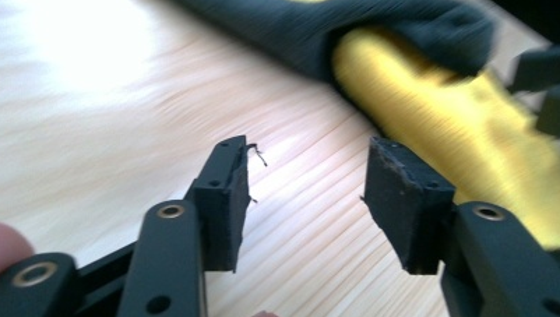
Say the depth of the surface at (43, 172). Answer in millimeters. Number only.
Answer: 119
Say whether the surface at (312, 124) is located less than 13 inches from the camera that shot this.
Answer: yes
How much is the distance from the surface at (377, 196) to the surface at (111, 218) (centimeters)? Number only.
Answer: 9.9
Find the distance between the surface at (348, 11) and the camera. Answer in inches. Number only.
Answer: 6.7
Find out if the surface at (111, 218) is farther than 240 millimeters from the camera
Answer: no
